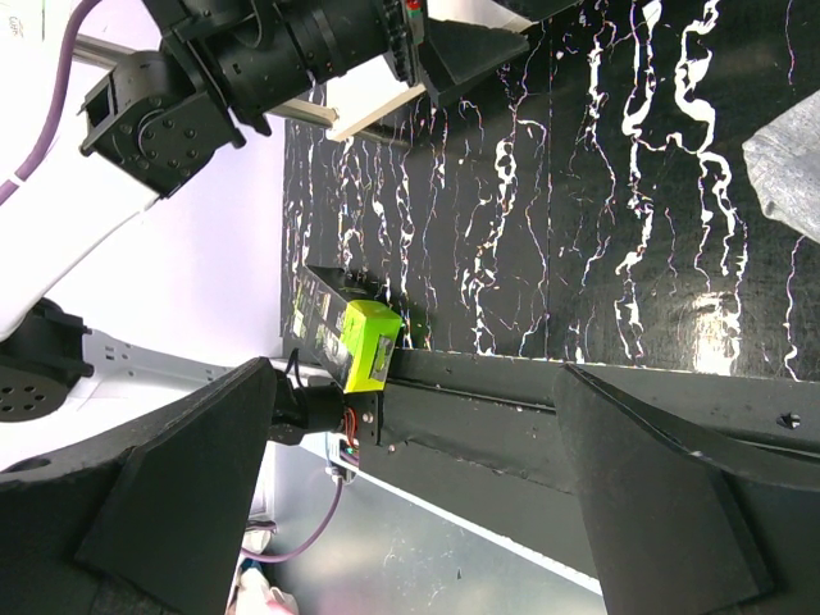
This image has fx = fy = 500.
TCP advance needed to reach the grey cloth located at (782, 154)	16 centimeters
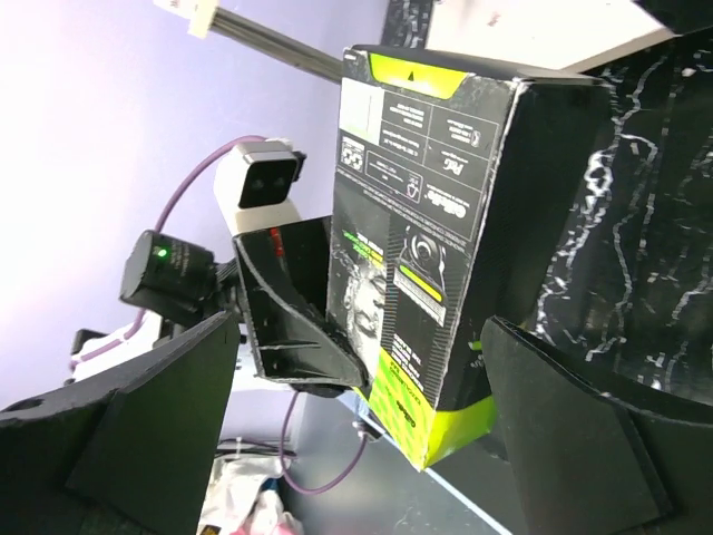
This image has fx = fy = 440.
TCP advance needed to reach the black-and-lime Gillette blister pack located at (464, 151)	4 centimeters
